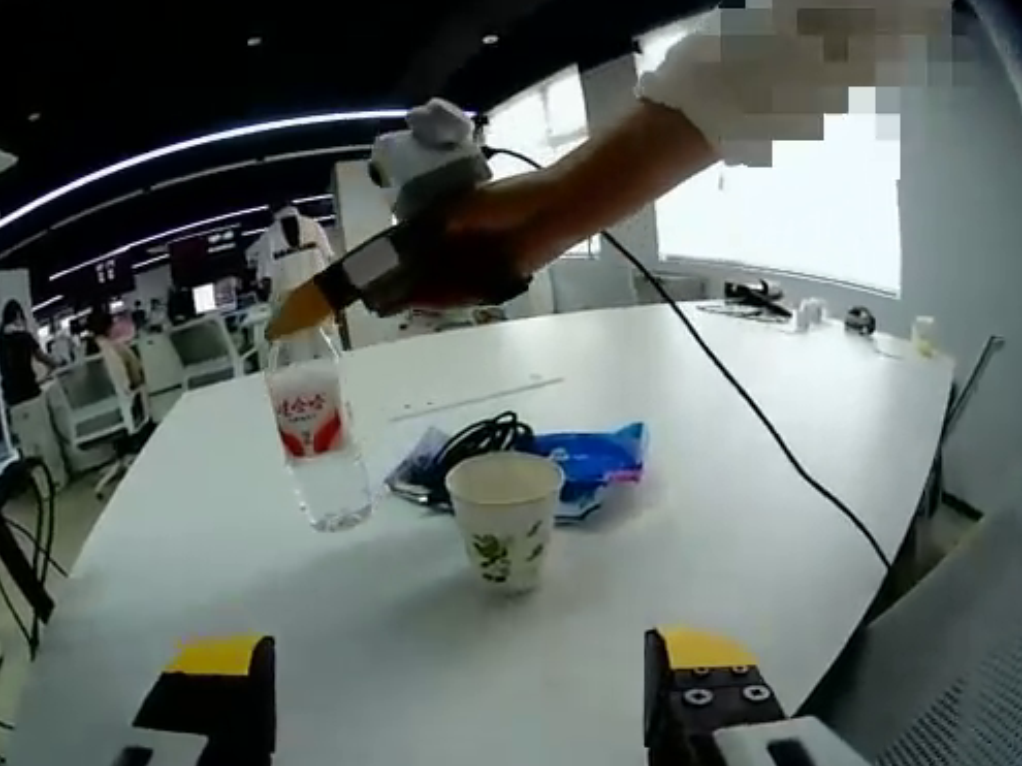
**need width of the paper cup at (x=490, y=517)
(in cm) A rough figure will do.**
6

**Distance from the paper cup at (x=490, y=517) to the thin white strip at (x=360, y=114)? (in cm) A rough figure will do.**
475

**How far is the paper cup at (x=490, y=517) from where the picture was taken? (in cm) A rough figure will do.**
25

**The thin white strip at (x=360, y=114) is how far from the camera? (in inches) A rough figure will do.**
134

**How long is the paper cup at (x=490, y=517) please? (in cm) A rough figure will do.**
9

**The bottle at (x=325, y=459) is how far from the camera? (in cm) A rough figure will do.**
30

